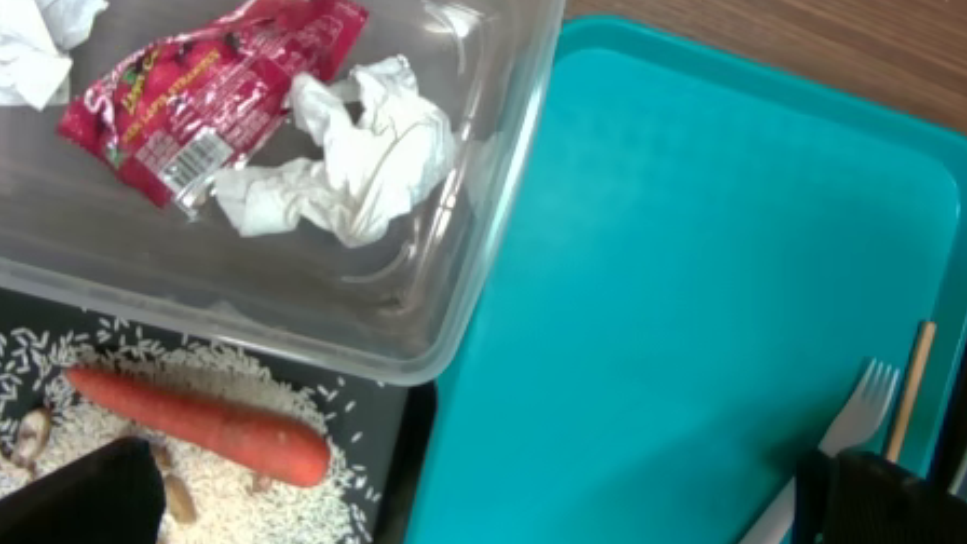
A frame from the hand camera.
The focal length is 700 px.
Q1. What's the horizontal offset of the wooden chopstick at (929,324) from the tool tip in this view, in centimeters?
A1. 26.1 cm right

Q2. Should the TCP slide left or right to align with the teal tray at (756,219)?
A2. right

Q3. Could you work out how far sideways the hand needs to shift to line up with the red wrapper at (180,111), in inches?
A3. 5.7 in left

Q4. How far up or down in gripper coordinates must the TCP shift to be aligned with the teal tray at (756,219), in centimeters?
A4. 9.9 cm down

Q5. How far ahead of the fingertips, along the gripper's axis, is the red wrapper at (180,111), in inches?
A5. 9.5 in

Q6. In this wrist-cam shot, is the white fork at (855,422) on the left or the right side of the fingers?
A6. right

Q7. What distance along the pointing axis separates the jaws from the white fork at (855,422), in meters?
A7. 0.252 m

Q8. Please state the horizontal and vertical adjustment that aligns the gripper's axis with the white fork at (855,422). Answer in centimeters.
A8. 21.4 cm right; 21.4 cm down

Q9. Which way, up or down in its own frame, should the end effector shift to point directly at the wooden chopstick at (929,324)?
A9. down

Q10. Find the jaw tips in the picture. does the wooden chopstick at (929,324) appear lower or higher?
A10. higher

